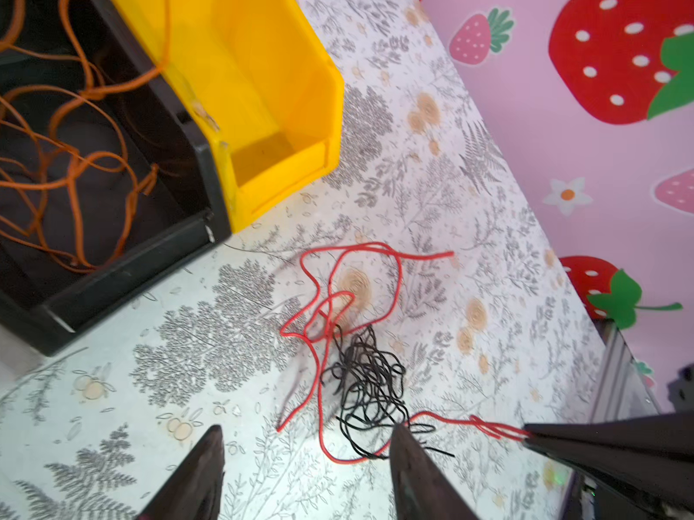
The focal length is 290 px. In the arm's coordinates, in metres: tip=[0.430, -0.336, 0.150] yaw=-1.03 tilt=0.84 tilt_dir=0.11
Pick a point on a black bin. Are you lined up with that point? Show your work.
Black bin: at (121, 278)
Where the gripper would land if lowered straight down: (225, 398)
Gap right in the image ≈ -0.071 m
Gap up in the image ≈ 0.067 m
Image right, in the arm's axes = (cos(yaw), sin(yaw)) = (cos(-1.03), sin(-1.03)) = (0.515, -0.857)
Image up, in the arm's axes = (-sin(yaw), cos(yaw)) = (0.857, 0.515)
Move = gap right * image right + gap up * image up = -0.071 * (0.515, -0.857) + 0.067 * (0.857, 0.515) = (0.021, 0.095) m
Target = tip + move = (0.430, -0.336) + (0.021, 0.095) = (0.451, -0.241) m
Distance to move = sqrt(0.021^2 + 0.095^2) = 0.097 m
Lined up (within 0.02 m)? 0.097 >= 0.02, so no
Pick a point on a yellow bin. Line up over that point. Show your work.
Yellow bin: at (288, 90)
Where the gripper would land if lowered straight down: (225, 398)
Gap right in the image ≈ 0.027 m
Gap up in the image ≈ 0.233 m
Image right, in the arm's axes = (cos(yaw), sin(yaw)) = (cos(-1.03), sin(-1.03)) = (0.515, -0.857)
Image up, in the arm's axes = (-sin(yaw), cos(yaw)) = (0.857, 0.515)
Move = gap right * image right + gap up * image up = 0.027 * (0.515, -0.857) + 0.233 * (0.857, 0.515) = (0.214, 0.097) m
Target = tip + move = (0.430, -0.336) + (0.214, 0.097) = (0.644, -0.239) m
Distance to move = sqrt(0.214^2 + 0.097^2) = 0.235 m
Lined up to begin with (within 0.02 m)? 0.235 >= 0.02, so no
